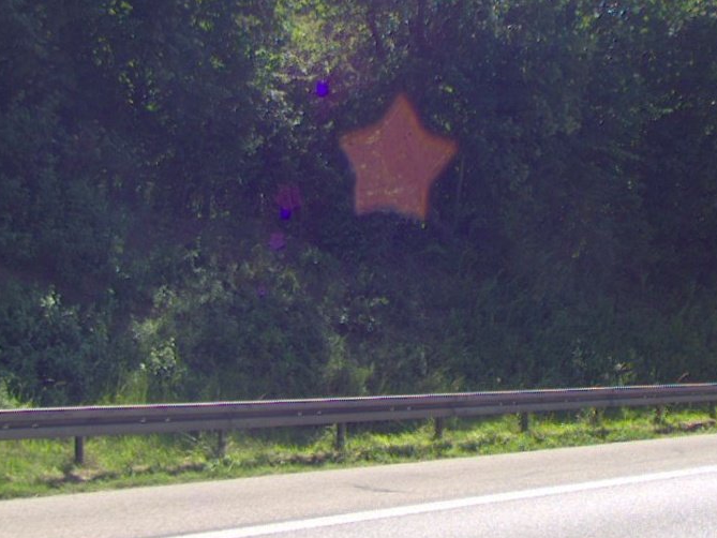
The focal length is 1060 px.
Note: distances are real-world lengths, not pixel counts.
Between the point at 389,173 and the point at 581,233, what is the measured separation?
657 centimetres

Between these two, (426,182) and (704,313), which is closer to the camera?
(426,182)

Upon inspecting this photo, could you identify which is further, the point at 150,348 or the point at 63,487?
the point at 150,348

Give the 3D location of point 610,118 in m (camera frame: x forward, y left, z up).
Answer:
(29.88, -6.68, 3.87)

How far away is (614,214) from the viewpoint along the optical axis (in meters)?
31.7

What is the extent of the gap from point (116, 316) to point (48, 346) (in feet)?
7.00

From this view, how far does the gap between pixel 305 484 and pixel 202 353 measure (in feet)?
23.9

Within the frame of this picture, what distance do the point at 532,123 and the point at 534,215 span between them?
3.09 meters

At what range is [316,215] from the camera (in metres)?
27.9

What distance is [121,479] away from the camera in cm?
1076

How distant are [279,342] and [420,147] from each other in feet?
31.7

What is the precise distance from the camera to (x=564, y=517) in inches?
363

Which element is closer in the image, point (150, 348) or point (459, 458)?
point (459, 458)

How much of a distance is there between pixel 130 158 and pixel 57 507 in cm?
1284

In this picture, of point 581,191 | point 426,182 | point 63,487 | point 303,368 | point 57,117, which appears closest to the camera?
point 63,487

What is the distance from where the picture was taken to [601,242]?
30425mm

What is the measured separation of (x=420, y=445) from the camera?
14.3m

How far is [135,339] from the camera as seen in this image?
681 inches

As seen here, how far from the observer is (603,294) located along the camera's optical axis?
93.3 ft

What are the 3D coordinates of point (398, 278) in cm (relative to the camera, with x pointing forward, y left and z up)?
(2458, -84, -21)

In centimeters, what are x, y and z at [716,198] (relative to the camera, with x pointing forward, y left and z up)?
(3504, -1107, 205)

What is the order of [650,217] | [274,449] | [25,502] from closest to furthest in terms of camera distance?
[25,502], [274,449], [650,217]

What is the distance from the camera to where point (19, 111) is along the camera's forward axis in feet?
64.3
